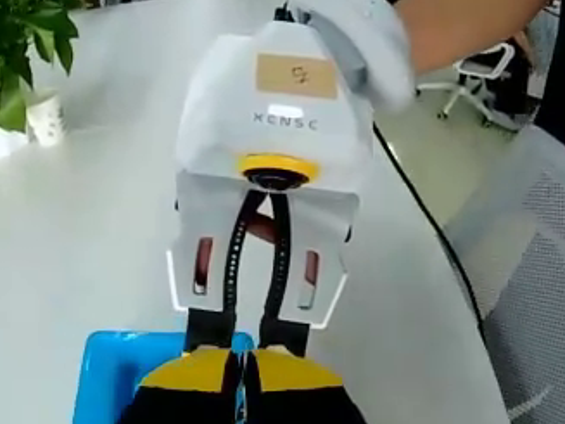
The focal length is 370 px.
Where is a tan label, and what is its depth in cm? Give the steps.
Location: (279, 75)
Endpoints: (255, 72), (336, 79)
Size in pixels = √((336 − 255)² + (79 − 72)²) = 81 px
Actual size ≈ 2.5 cm
Depth = focal length × actual size ÷ size in pixels = 370 × 2.5 ÷ 81 = 11.4 cm
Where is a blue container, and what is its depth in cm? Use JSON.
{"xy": [118, 357], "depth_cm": 25.2}
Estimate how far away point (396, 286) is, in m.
0.316
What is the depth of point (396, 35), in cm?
11.1
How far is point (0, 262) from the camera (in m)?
0.351
